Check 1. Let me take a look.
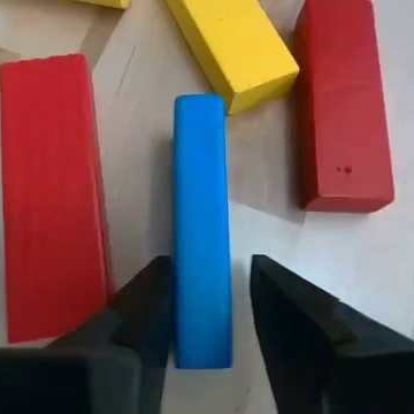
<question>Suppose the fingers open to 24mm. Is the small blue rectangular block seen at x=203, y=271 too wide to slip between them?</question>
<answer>no</answer>
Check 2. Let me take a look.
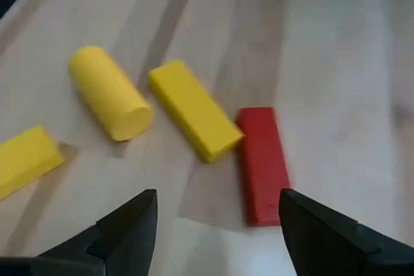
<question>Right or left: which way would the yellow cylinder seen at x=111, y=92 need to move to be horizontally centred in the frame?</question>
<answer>right</answer>
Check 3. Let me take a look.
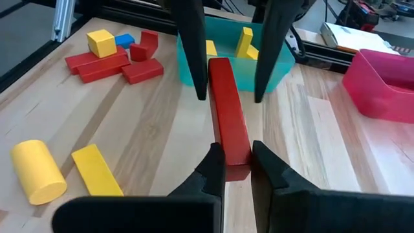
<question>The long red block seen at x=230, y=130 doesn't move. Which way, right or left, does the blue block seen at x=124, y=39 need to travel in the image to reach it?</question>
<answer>right</answer>
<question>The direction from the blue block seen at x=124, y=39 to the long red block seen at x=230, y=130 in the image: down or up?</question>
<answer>down</answer>
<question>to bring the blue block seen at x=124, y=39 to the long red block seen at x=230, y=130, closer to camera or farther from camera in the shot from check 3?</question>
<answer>closer</answer>
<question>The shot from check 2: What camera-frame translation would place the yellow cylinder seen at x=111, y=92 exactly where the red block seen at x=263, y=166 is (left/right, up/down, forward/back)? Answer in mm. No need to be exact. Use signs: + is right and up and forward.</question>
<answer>[92, -45, 0]</answer>
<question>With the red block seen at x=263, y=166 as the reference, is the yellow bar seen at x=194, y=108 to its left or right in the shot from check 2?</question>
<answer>left</answer>
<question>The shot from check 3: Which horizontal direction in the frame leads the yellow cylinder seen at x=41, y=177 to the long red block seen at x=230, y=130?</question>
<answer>right</answer>
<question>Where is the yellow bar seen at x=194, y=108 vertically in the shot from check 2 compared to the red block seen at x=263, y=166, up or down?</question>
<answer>up</answer>
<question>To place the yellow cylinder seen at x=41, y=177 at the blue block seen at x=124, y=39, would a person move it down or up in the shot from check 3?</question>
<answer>up</answer>
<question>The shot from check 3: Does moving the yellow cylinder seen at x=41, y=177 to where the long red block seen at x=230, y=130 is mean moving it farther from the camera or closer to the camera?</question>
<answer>closer</answer>
